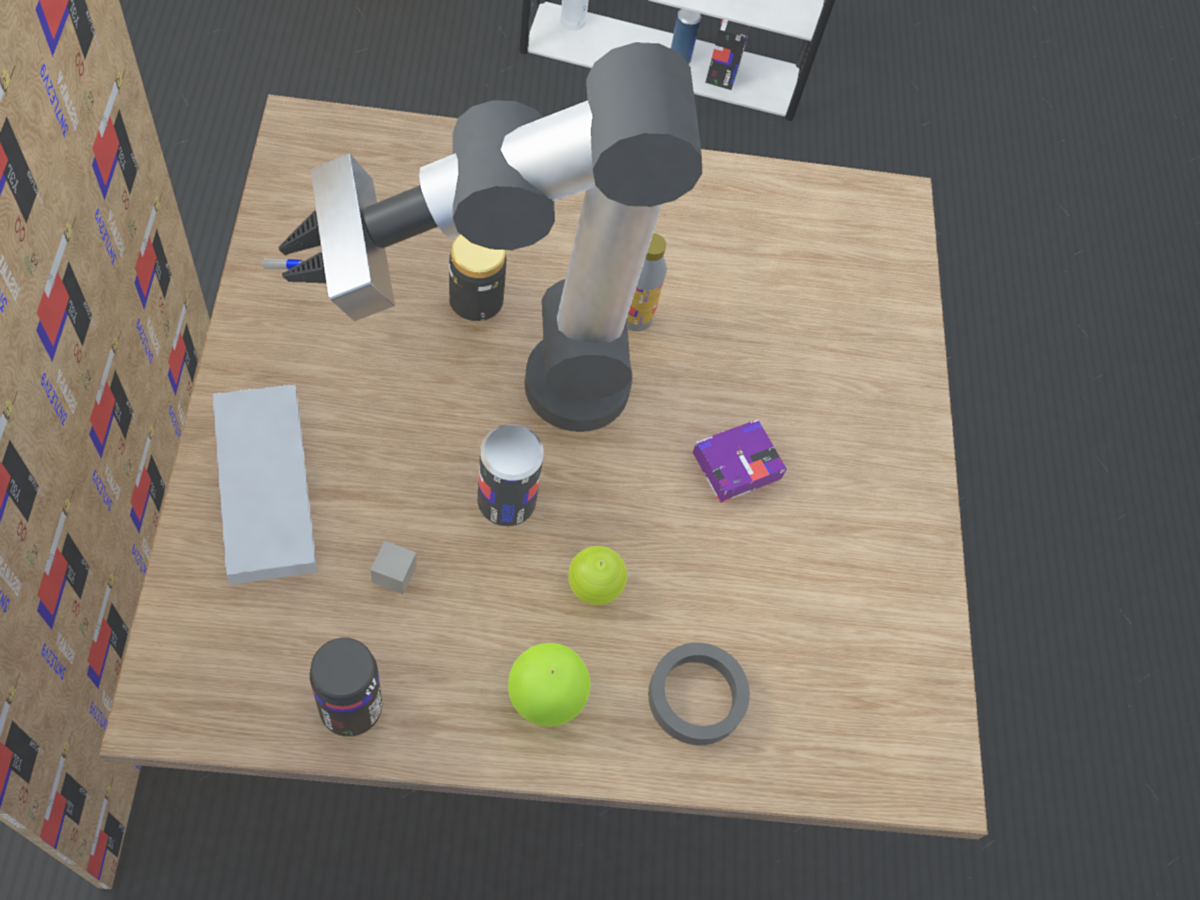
Prompt: Under 2.5 ft from the camera, the cube at <393, 567>? Reply YES or NO.
Response: NO.

Prompt: In this image, is the box at <739, 460> over 9.8 ft away from the camera? Reply YES or NO.
Response: NO.

Prompt: From this vantage point, how far off is the jar at <476, 280>?
Response: 4.7 ft.

Prompt: What is the distance between the camera and pixel <1022, 422>?
Response: 8.3 ft.

Prompt: What's the z-distance of the can at <509, 474> from the camera?
Response: 4.2 ft.

